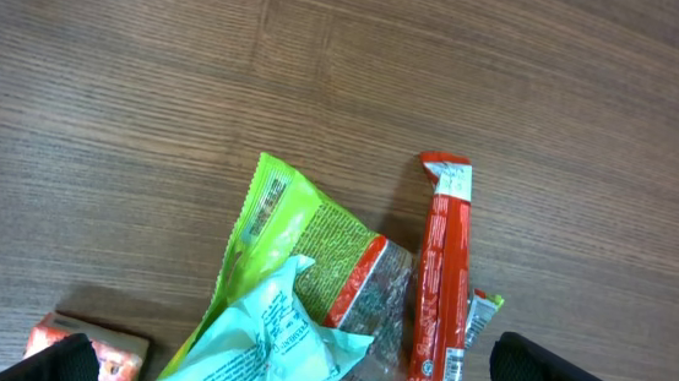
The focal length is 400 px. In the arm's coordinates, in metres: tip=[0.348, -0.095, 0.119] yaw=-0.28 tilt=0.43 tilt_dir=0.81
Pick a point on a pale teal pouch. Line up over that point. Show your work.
Pale teal pouch: pixel (259, 354)
Spot straight below the gripper: (247, 261)
Gap right in the image ≈ 0.002 m
Gap up in the image ≈ -0.036 m
Image right, in the arm's axes = (cos(yaw), sin(yaw)) = (cos(-0.28), sin(-0.28)) = (0.961, -0.276)
Image up, in the arm's axes = (-sin(yaw), cos(yaw)) = (0.276, 0.961)
Move = gap right * image right + gap up * image up = 0.002 * (0.961, -0.276) + (-0.036) * (0.276, 0.961) = (-0.008, -0.035) m
Goal = tip + move = (0.348, -0.095) + (-0.008, -0.035) = (0.340, -0.130) m
Length of the move = sqrt((-0.008)^2 + (-0.035)^2) = 0.036 m
Already lined up (within 0.02 m)? 0.036 >= 0.02, so no
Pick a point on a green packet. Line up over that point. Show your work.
Green packet: pixel (295, 233)
Spot straight below the gripper: (247, 261)
Gap right in the image ≈ 0.025 m
Gap up in the image ≈ 0.014 m
Image right, in the arm's axes = (cos(yaw), sin(yaw)) = (cos(-0.28), sin(-0.28)) = (0.961, -0.276)
Image up, in the arm's axes = (-sin(yaw), cos(yaw)) = (0.276, 0.961)
Move = gap right * image right + gap up * image up = 0.025 * (0.961, -0.276) + 0.014 * (0.276, 0.961) = (0.028, 0.007) m
Goal = tip + move = (0.348, -0.095) + (0.028, 0.007) = (0.376, -0.088) m
Length of the move = sqrt(0.028^2 + 0.007^2) = 0.029 m
Already lined up (within 0.02 m)? 0.029 >= 0.02, so no
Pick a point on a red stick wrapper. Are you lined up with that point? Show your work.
Red stick wrapper: pixel (440, 288)
Spot straight below the gripper: (247, 261)
Gap right in the image ≈ 0.103 m
Gap up in the image ≈ -0.014 m
Image right, in the arm's axes = (cos(yaw), sin(yaw)) = (cos(-0.28), sin(-0.28)) = (0.961, -0.276)
Image up, in the arm's axes = (-sin(yaw), cos(yaw)) = (0.276, 0.961)
Move = gap right * image right + gap up * image up = 0.103 * (0.961, -0.276) + (-0.014) * (0.276, 0.961) = (0.095, -0.042) m
Goal = tip + move = (0.348, -0.095) + (0.095, -0.042) = (0.443, -0.137) m
Length of the move = sqrt(0.095^2 + (-0.042)^2) = 0.104 m
Lined up (within 0.02 m)? 0.104 >= 0.02, so no
